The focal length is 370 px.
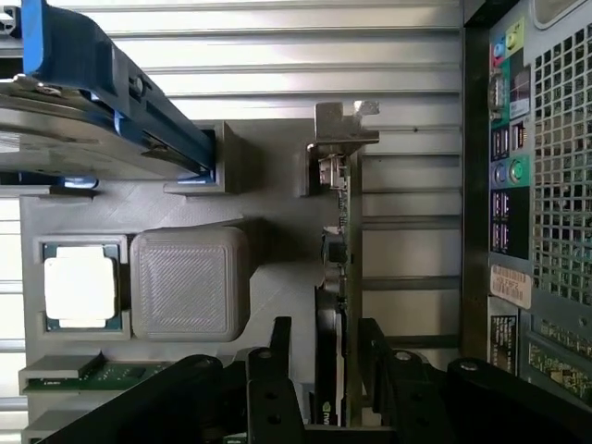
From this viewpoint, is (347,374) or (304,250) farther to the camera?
(304,250)

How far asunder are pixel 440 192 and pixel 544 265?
0.265 feet

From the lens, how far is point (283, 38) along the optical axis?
23.3 centimetres

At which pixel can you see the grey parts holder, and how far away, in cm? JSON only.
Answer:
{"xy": [268, 241], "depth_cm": 23.1}

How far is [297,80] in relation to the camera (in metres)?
0.234

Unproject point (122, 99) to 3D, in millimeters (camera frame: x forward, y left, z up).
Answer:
(93, 45, 33)

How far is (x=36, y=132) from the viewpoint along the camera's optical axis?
10.7cm

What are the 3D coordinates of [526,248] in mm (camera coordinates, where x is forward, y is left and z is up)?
(182, -117, -11)

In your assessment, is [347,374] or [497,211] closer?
[347,374]

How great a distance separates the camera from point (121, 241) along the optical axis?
0.719ft

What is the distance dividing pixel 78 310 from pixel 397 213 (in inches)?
8.13

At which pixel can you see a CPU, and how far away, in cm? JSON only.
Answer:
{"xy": [81, 285], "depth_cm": 21.6}

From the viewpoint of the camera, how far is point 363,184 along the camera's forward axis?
0.236 meters

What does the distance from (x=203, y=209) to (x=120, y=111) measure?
13.9cm

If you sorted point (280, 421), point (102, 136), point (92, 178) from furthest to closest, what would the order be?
1. point (92, 178)
2. point (102, 136)
3. point (280, 421)

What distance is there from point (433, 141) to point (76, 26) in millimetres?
209

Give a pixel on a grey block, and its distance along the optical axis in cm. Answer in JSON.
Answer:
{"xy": [189, 283], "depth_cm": 9.0}

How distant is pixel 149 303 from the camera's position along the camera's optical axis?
3.56 inches

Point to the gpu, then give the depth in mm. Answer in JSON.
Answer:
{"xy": [336, 277], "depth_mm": 158}

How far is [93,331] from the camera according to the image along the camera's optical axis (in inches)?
8.74

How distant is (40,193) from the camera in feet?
0.636
